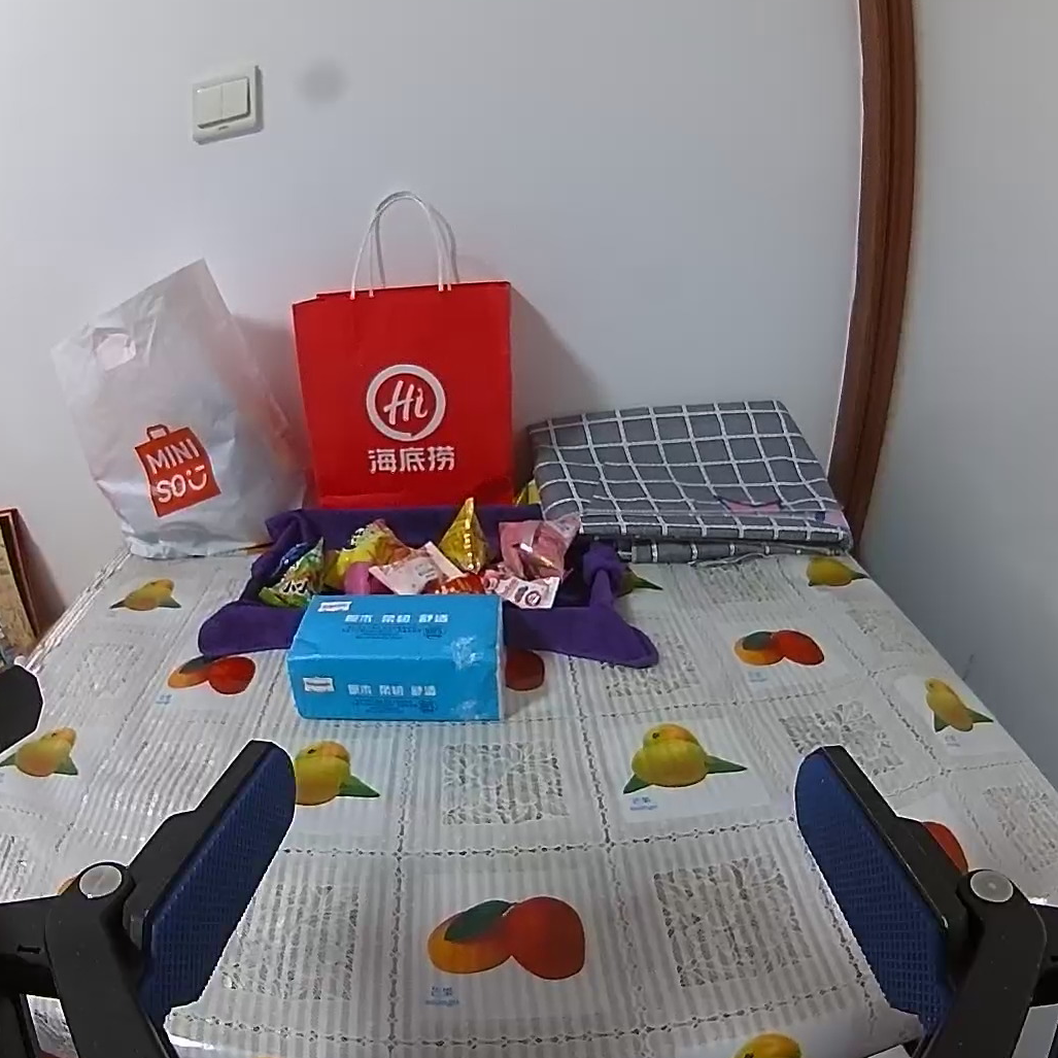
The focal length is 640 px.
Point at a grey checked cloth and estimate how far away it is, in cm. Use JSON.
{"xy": [708, 481], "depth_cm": 72.2}
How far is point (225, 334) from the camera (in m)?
0.59
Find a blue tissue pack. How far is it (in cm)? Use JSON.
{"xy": [365, 658], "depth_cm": 42.8}
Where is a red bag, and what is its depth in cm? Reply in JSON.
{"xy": [405, 374], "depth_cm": 62.7}
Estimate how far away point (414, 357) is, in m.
0.62
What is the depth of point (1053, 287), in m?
0.42
